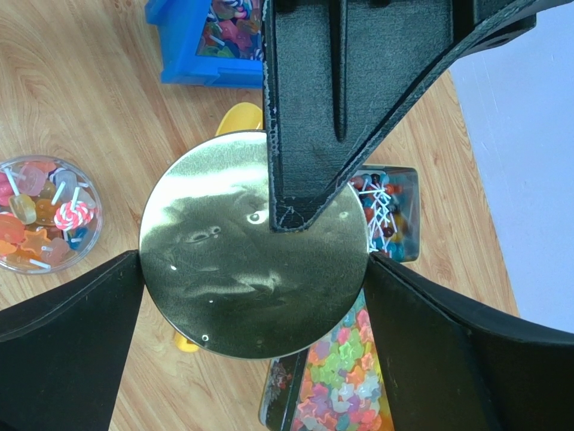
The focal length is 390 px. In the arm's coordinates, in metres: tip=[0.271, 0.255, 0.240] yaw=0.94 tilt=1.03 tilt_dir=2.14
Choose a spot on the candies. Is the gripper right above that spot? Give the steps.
Candies: at (36, 214)
Where the gripper would land: (249, 258)
Offset right in the image: about -0.071 m
Offset up in the image: about 0.024 m
Image right, in the arm's axes = (cos(yaw), sin(yaw)) = (cos(0.94), sin(0.94)) = (0.590, 0.808)
Image up, in the arm's axes = (-sin(yaw), cos(yaw)) = (-0.808, 0.590)
Move = offset right * image right + offset up * image up = -0.071 * (0.590, 0.808) + 0.024 * (-0.808, 0.590) = (-0.061, -0.043) m
Target = tip + move = (0.271, 0.255) + (-0.061, -0.043) = (0.210, 0.212) m
Distance to move = sqrt((-0.061)^2 + (-0.043)^2) = 0.075 m
Lined up (within 0.02 m)? 0.075 >= 0.02, so no
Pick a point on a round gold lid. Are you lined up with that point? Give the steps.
Round gold lid: at (233, 269)
Where the gripper would land: (249, 258)
Offset right in the image: about -0.013 m
Offset up in the image: about -0.003 m
Image right, in the arm's axes = (cos(yaw), sin(yaw)) = (cos(0.94), sin(0.94)) = (0.590, 0.808)
Image up, in the arm's axes = (-sin(yaw), cos(yaw)) = (-0.808, 0.590)
Move = offset right * image right + offset up * image up = -0.013 * (0.590, 0.808) + (-0.003) * (-0.808, 0.590) = (-0.005, -0.012) m
Target = tip + move = (0.271, 0.255) + (-0.005, -0.012) = (0.266, 0.243) m
Distance to move = sqrt((-0.005)^2 + (-0.012)^2) = 0.013 m
Lined up (within 0.02 m)? 0.013 < 0.02, so yes
